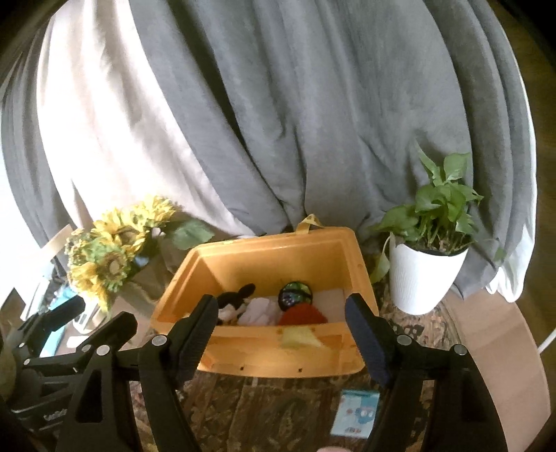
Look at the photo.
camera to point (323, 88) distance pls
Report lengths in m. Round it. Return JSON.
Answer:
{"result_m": 0.25}
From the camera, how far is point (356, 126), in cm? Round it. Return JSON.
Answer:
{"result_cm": 36}
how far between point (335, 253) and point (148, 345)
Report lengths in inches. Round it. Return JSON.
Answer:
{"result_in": 13}
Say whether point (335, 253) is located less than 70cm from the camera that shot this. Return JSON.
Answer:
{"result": true}
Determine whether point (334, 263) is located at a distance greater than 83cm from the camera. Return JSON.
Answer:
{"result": false}
